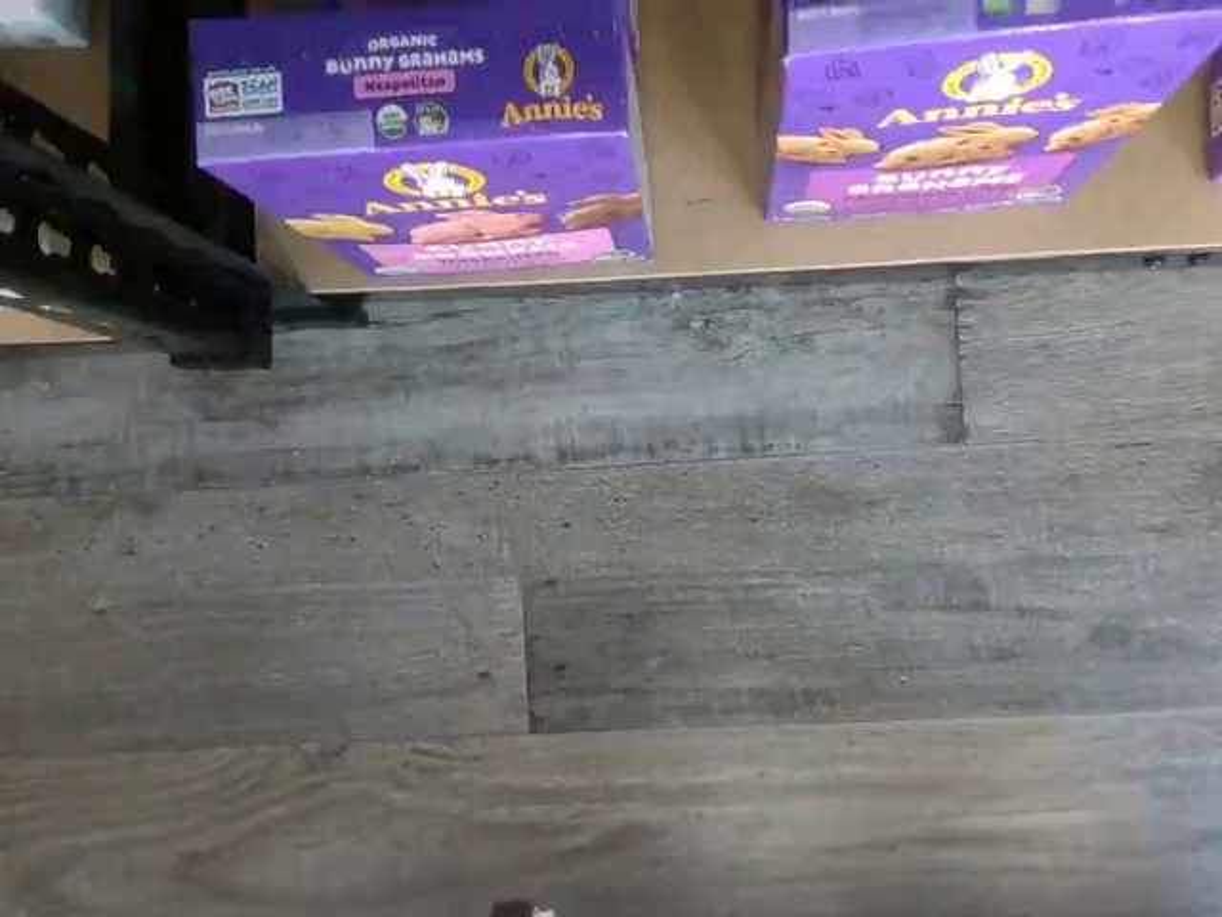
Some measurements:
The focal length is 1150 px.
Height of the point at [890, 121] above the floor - 0.207 metres
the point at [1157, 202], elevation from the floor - 0.067 metres
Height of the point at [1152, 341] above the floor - 0.000 metres
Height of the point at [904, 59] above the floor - 0.259 metres
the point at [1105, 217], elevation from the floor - 0.067 metres
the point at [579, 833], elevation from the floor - 0.000 metres
